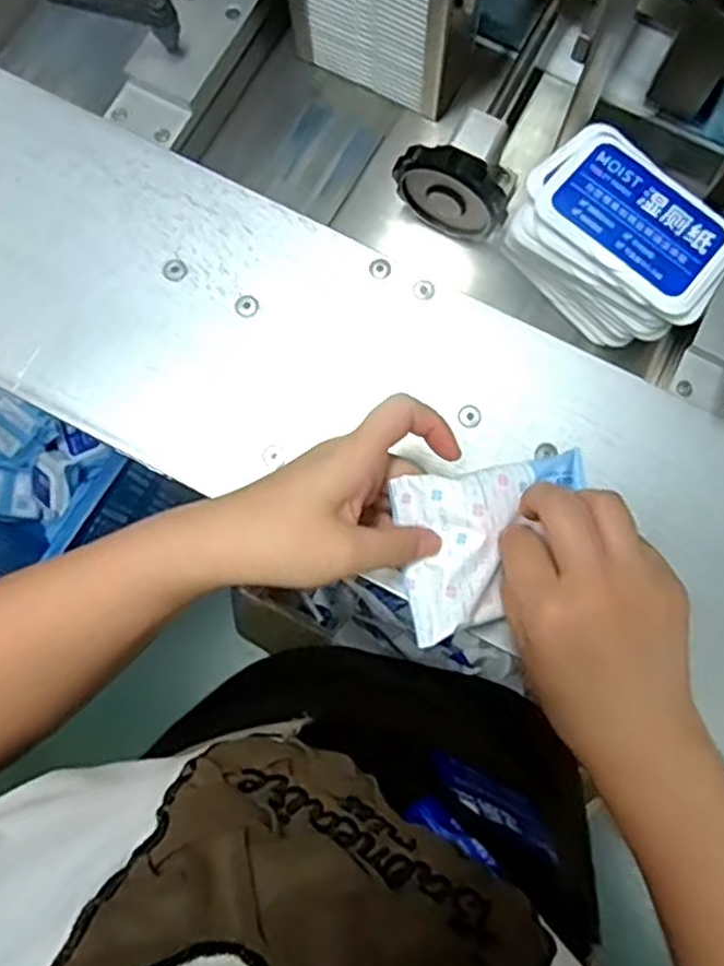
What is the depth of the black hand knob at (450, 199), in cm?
47.8
